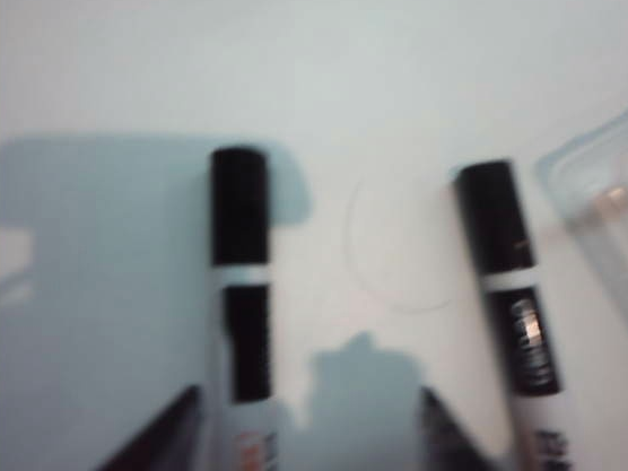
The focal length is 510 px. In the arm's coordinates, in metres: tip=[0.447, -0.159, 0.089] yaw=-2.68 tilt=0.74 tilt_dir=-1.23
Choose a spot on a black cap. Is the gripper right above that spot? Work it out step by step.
Black cap: at (486, 185)
Where the gripper would land: (304, 380)
Gap right in the image ≈ 0.047 m
Gap up in the image ≈ 0.052 m
Image right, in the arm's axes = (cos(yaw), sin(yaw)) = (cos(-2.68), sin(-2.68)) = (-0.895, -0.445)
Image up, in the arm's axes = (-sin(yaw), cos(yaw)) = (0.445, -0.895)
Move = gap right × image right + gap up × image up = 0.047 × (-0.895, -0.445) + 0.052 × (0.445, -0.895) = (-0.019, -0.067) m
Target = tip + move = (0.447, -0.159) + (-0.019, -0.067) = (0.428, -0.226) m
Length of the move = √((-0.019)² + (-0.067)²) = 0.070 m
Lined up (within 0.02 m)? 0.070 ≥ 0.02, so no
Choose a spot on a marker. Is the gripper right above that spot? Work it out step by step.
Marker: at (496, 228)
Where the gripper would land: (304, 380)
Gap right in the image ≈ 0.049 m
Gap up in the image ≈ 0.040 m
Image right, in the arm's axes = (cos(yaw), sin(yaw)) = (cos(-2.68), sin(-2.68)) = (-0.895, -0.445)
Image up, in the arm's axes = (-sin(yaw), cos(yaw)) = (0.445, -0.895)
Move = gap right × image right + gap up × image up = 0.049 × (-0.895, -0.445) + 0.040 × (0.445, -0.895) = (-0.026, -0.058) m
Target = tip + move = (0.447, -0.159) + (-0.026, -0.058) = (0.421, -0.217) m
Length of the move = √((-0.026)² + (-0.058)²) = 0.064 m
Lined up (within 0.02 m)? 0.064 ≥ 0.02, so no
